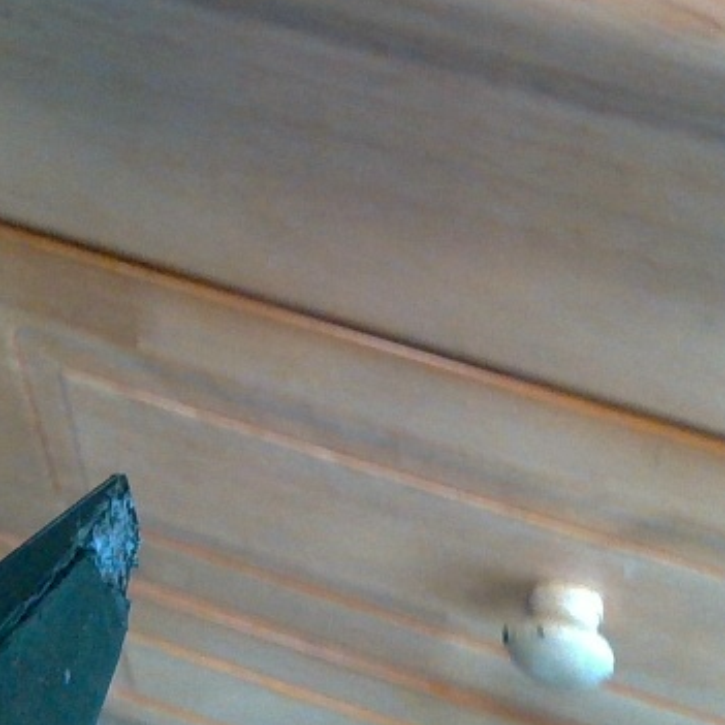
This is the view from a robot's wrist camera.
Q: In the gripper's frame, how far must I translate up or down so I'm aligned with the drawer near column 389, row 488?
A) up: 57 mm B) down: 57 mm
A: B)
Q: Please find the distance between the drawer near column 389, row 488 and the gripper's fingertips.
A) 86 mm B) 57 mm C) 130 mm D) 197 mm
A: A)
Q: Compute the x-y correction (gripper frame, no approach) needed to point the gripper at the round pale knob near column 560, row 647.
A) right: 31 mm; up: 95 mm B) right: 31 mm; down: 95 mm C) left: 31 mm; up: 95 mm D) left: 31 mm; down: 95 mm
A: B)
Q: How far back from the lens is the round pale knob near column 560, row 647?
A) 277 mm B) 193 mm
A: B)
